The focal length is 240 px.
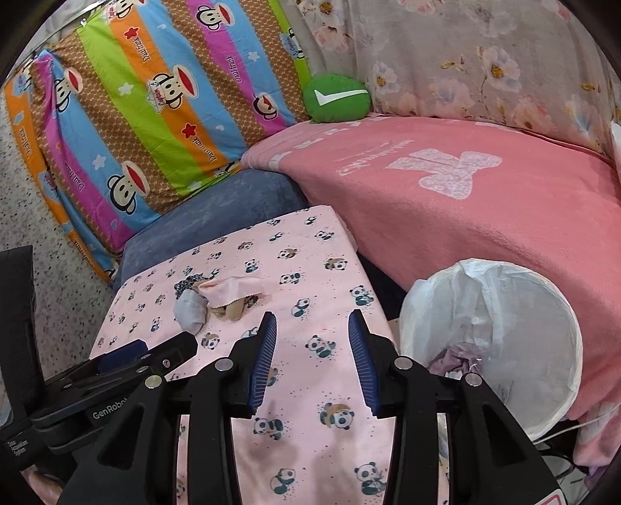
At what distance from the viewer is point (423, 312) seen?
0.25m

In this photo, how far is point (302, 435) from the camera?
7.71 inches

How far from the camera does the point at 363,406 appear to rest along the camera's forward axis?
0.669 feet

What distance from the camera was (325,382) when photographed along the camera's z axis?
23.6 cm

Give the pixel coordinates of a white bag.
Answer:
(493, 342)

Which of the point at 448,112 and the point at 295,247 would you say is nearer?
the point at 295,247

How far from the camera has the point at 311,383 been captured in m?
0.24

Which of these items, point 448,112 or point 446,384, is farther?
point 448,112

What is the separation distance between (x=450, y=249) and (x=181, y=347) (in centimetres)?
40.1

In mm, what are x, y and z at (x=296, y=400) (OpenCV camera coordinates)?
(-17, 150, 228)

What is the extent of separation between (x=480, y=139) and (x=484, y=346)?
58.3 cm

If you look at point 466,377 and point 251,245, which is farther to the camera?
point 251,245

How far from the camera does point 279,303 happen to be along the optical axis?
1.127 feet

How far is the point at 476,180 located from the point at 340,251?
0.31 meters

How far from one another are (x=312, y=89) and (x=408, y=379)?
134.0 cm

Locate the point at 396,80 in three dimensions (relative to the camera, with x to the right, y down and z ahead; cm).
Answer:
(37.9, -81.4, 80.6)

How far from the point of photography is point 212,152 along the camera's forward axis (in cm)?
93.3

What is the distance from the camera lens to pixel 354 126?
2.928 feet
